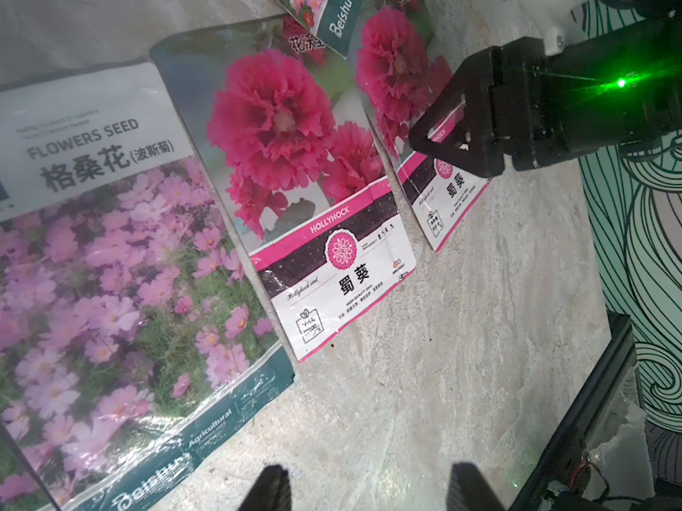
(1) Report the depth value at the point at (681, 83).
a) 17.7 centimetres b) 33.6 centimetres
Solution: a)
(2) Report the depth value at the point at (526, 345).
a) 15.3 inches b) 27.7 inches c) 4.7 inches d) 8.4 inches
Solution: a)
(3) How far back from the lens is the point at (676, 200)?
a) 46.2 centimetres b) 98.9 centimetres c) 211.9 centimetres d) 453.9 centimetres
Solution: a)
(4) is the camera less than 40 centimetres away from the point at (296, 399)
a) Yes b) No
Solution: a)
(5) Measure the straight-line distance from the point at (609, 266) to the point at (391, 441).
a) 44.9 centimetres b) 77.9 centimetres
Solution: a)
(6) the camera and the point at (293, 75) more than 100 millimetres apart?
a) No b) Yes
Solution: b)
